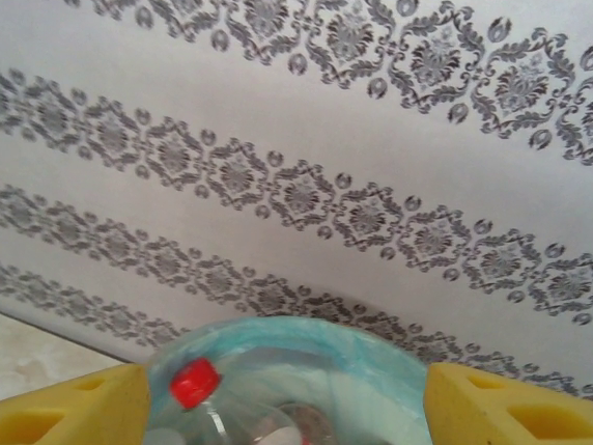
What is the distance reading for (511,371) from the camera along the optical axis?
415 mm

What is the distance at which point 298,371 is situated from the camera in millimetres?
312

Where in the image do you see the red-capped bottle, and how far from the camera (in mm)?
(230, 425), 265 mm

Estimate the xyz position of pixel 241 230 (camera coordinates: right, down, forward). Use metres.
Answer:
(-0.054, 0.008, 0.392)

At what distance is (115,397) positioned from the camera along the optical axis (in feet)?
0.25

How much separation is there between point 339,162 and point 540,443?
0.28 meters

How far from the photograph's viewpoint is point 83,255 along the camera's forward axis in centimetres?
46.2

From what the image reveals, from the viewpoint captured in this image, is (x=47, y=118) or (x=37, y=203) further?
(x=37, y=203)

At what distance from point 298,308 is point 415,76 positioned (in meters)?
0.26

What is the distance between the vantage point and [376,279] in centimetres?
38.8

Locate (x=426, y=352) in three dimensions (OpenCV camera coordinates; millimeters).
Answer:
(136, 135, 426)

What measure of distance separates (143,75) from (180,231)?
0.503 feet

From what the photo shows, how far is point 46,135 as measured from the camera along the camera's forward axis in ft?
1.24

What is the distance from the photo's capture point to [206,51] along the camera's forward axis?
0.30 m

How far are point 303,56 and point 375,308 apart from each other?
24.7cm

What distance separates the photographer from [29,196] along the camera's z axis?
1.407ft

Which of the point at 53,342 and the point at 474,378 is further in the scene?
the point at 53,342
